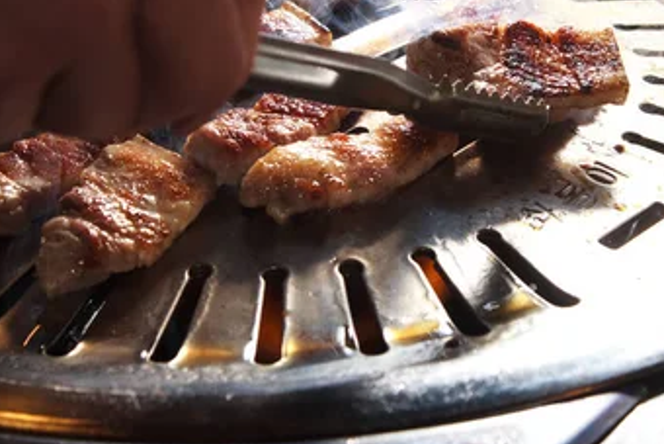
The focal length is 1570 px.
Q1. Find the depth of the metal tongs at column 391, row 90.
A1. 41.8 centimetres.

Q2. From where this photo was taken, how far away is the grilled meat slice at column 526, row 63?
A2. 48.0 centimetres.

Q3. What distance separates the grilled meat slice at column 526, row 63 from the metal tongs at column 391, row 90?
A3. 7.4 centimetres.

